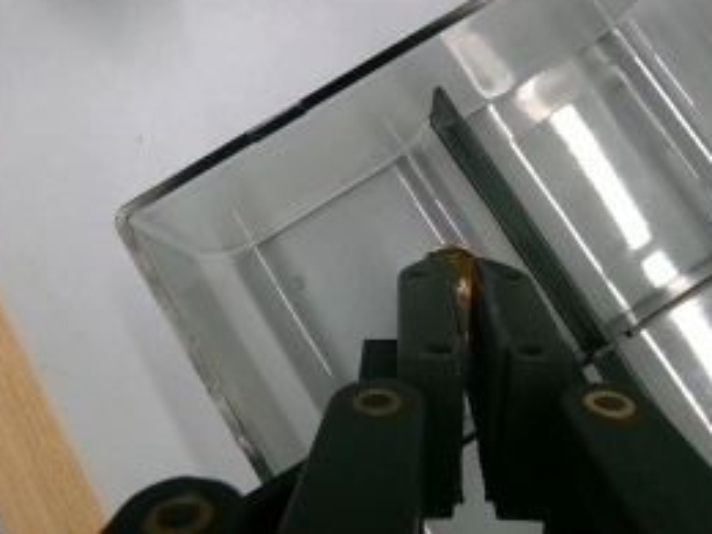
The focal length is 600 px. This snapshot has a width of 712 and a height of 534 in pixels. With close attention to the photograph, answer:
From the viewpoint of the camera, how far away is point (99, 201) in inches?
5.72

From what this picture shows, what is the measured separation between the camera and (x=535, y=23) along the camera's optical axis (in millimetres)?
114

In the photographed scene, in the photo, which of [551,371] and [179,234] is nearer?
[551,371]

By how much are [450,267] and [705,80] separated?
8.6 cm

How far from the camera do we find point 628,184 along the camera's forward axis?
132 millimetres

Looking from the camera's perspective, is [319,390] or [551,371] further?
[319,390]

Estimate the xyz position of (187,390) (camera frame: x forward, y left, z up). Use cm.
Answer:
(13.6, 3.7, -2.8)

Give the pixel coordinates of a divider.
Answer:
(513,234)

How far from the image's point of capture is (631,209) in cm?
13.1

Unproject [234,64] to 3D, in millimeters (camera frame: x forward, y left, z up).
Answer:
(148, 29, 49)

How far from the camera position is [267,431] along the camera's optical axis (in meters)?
0.121

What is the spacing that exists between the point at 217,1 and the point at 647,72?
4.16 inches

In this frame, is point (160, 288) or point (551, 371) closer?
point (551, 371)

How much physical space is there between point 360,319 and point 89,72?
90 millimetres

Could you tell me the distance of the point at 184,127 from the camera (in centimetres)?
14.7

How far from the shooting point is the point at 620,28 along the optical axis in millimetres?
140

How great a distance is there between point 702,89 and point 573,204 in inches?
1.67

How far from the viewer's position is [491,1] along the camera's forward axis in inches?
3.79
